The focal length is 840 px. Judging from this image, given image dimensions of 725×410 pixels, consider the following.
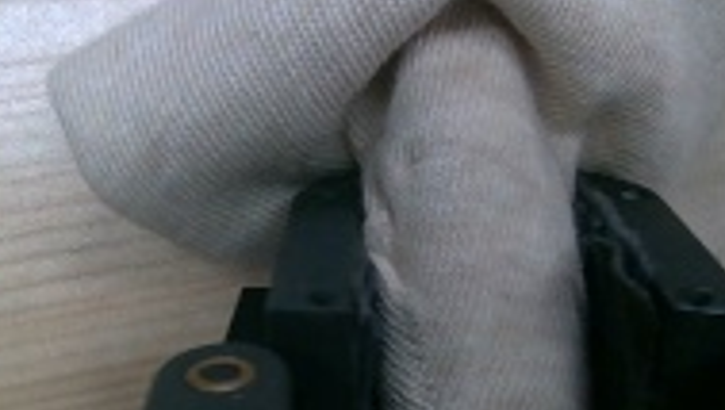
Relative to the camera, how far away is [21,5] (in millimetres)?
109

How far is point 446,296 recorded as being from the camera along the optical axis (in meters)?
0.084

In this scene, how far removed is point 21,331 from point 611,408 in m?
0.074

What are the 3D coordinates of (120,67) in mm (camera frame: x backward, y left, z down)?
(-87, 25, -14)

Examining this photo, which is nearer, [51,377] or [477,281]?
[477,281]

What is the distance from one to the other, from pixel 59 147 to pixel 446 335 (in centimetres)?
5.8

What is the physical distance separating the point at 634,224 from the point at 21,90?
3.06 inches

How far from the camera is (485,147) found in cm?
8.5

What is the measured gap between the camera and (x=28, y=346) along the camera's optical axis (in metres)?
0.109

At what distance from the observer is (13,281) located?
0.109 metres

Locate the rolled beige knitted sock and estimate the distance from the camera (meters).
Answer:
(477, 120), 0.085 meters

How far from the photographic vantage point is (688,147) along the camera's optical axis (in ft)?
0.317

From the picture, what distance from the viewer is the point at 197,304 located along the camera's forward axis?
4.32 inches

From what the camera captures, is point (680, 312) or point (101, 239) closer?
point (680, 312)

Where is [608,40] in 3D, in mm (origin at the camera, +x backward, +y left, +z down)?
(-87, -26, -17)

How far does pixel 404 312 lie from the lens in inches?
3.35

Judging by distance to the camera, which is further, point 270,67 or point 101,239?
point 101,239
